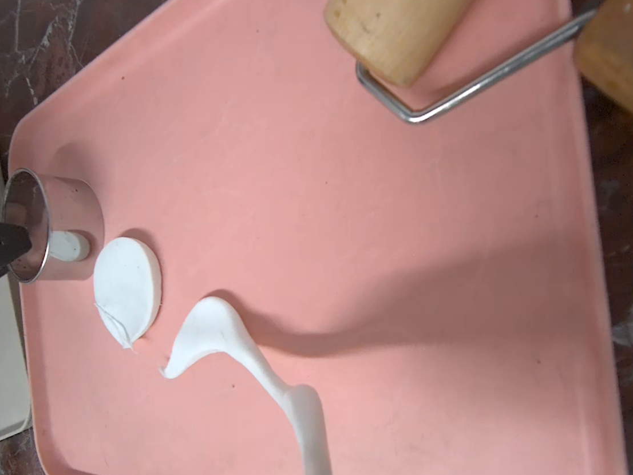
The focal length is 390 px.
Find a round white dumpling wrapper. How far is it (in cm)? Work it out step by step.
Pixel: (129, 270)
Edges: (126, 237), (126, 348)
Apparent span = 348 - 237 = 111 px
Physical span ~ 6.7 cm
Distance = focal length * physical span / apparent span = 390 * 6.7 / 111 = 23.5 cm
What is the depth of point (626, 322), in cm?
12.5
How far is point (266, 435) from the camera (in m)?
0.20
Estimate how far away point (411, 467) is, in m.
0.16
